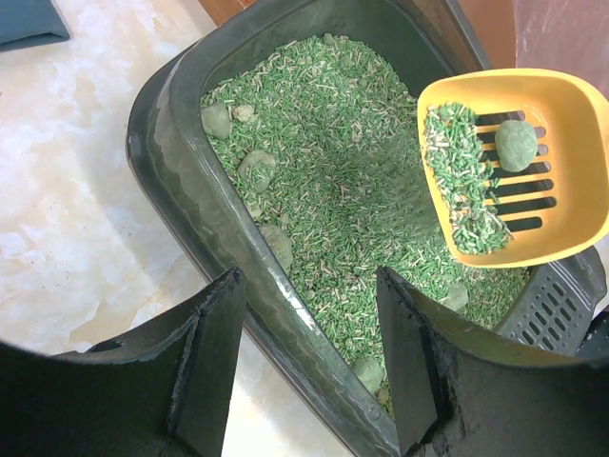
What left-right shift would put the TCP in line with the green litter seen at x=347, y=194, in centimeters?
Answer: Right by 2.8 cm
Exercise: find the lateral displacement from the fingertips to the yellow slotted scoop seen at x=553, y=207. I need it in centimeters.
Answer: Right by 14.1 cm
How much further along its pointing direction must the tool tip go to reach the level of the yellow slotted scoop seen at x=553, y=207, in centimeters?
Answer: 6.9 cm
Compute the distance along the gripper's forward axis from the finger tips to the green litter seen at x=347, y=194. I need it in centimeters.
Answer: 13.2 cm
